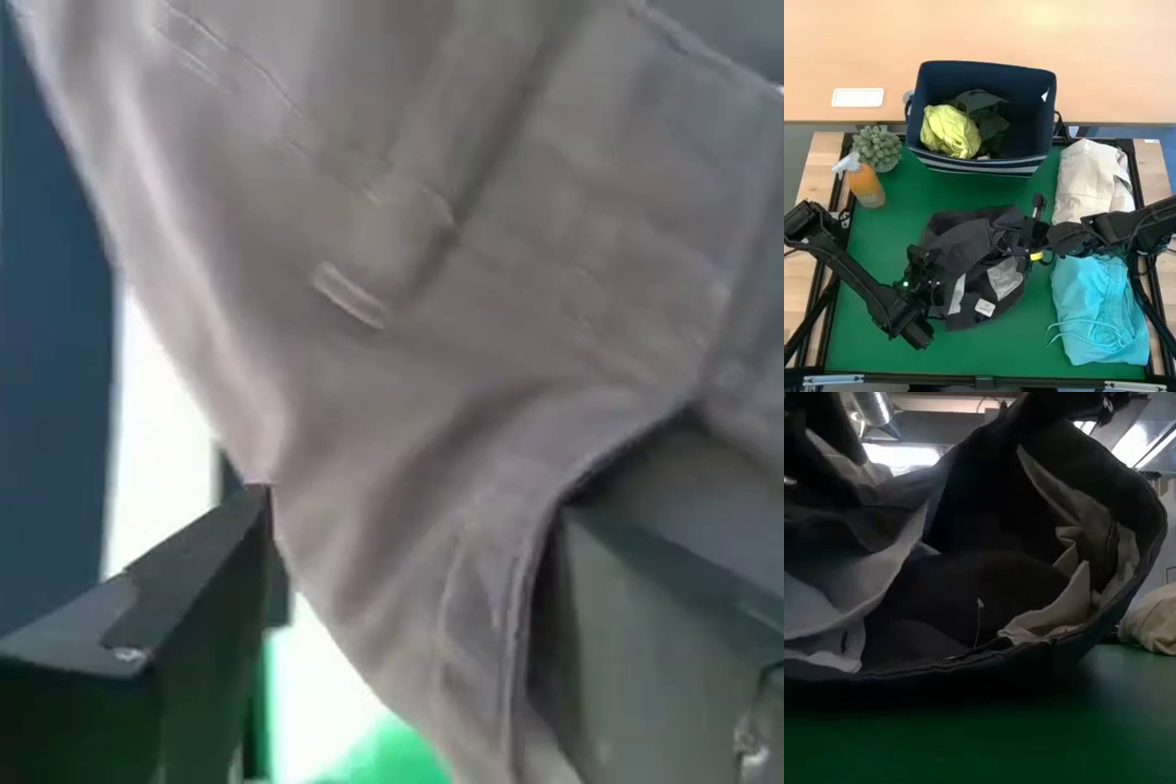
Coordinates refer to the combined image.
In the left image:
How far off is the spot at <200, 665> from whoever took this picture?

6.9 cm

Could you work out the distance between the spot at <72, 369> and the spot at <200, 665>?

29.1 cm

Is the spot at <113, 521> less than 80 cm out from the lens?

yes

